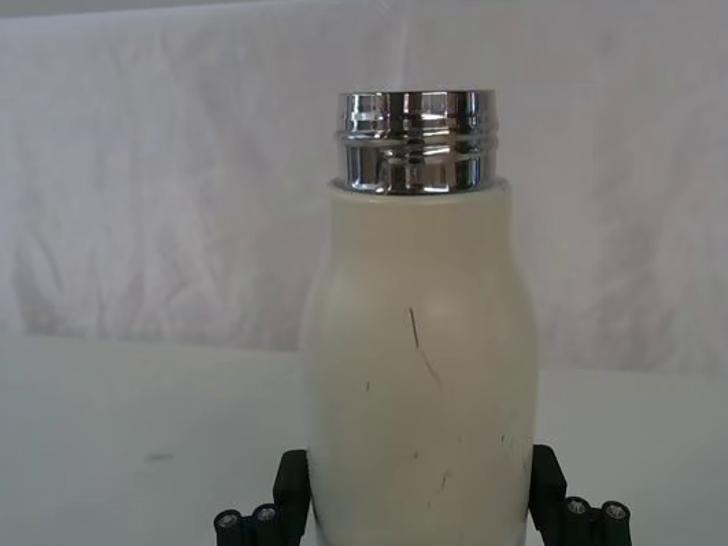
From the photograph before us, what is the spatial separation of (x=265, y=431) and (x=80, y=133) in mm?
378

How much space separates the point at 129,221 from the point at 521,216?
402 mm

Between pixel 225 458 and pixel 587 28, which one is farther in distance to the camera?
pixel 587 28

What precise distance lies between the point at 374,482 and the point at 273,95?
1.428ft

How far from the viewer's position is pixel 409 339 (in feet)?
0.40

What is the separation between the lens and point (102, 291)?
2.039 ft

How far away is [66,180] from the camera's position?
23.13 inches

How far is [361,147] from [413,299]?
3.6 cm

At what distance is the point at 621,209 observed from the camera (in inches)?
18.10

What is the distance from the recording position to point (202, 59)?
512mm

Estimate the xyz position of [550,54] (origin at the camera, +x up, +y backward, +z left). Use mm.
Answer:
(180, -438, -153)

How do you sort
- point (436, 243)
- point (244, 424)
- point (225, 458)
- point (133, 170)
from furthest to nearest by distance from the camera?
1. point (133, 170)
2. point (244, 424)
3. point (225, 458)
4. point (436, 243)

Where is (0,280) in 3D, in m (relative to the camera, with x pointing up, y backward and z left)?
(-0.009, -0.650, 0.422)

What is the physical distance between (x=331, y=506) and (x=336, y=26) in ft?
1.41

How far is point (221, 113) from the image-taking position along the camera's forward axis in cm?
52.2

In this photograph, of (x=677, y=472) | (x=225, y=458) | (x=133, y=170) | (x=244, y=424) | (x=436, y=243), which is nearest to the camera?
(x=436, y=243)

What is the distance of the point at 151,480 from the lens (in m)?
0.35

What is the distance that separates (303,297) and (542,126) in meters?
0.28

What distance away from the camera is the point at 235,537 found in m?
0.14

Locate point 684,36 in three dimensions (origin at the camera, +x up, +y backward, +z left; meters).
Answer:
(0.186, -0.412, -0.252)

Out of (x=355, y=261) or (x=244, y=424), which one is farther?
(x=244, y=424)

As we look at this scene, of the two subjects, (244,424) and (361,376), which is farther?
(244,424)

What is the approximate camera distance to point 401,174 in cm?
12.0
